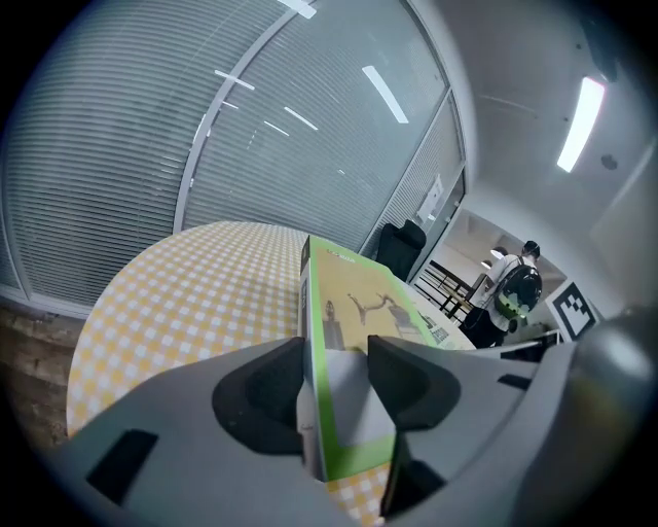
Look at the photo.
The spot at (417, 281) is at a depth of 291.2 centimeters.
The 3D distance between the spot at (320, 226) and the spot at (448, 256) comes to 351.8 centimeters.
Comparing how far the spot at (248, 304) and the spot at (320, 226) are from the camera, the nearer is the spot at (248, 304).
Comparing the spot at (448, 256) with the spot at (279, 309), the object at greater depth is the spot at (448, 256).
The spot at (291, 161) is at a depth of 56.7 centimeters.
